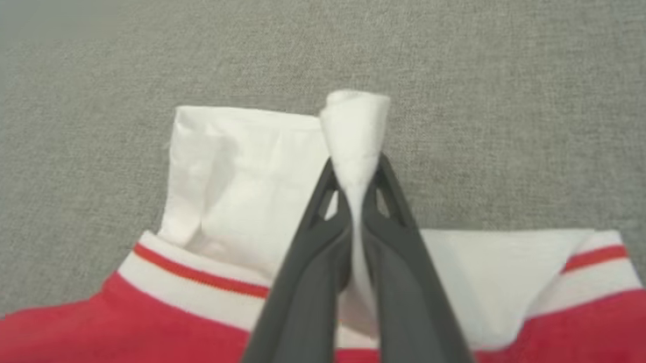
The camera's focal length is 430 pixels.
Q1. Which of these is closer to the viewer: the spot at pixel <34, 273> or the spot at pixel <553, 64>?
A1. The spot at pixel <553, 64>.

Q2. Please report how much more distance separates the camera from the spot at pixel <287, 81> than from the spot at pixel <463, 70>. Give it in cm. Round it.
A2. 3 cm.

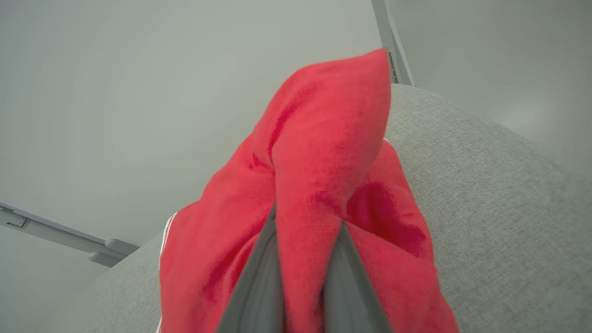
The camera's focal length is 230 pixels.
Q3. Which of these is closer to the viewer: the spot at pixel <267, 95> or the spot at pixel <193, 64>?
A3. The spot at pixel <193, 64>.

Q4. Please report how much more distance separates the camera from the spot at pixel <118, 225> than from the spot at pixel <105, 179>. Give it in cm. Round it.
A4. 11 cm.

